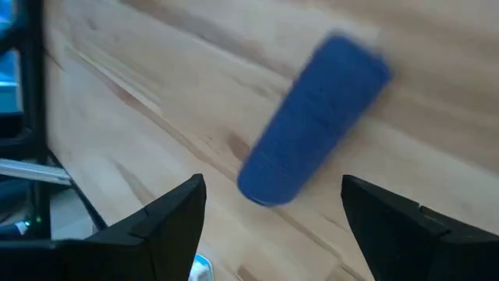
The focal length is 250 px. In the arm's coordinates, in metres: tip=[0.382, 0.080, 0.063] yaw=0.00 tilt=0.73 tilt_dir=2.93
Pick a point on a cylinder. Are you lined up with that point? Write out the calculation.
Cylinder: at (313, 117)
Going straight down, the gripper lands at: (325, 162)
Offset right in the image ≈ -0.001 m
Offset up in the image ≈ 0.026 m
Image right, in the arm's axes = (cos(yaw), sin(yaw)) = (cos(0.00), sin(0.00)) = (1.000, 0.000)
Image up, in the arm's axes = (-sin(yaw), cos(yaw)) = (0.000, 1.000)
Move = offset right × image right + offset up × image up = -0.001 × (1.000, 0.000) + 0.026 × (0.000, 1.000) = (-0.001, 0.026) m
New position = tip + move = (0.382, 0.080) + (-0.001, 0.026) = (0.381, 0.106) m
Distance to move = √((-0.001)² + 0.026²) = 0.026 m
Lined up (within 0.02 m)? 0.026 ≥ 0.02, so no
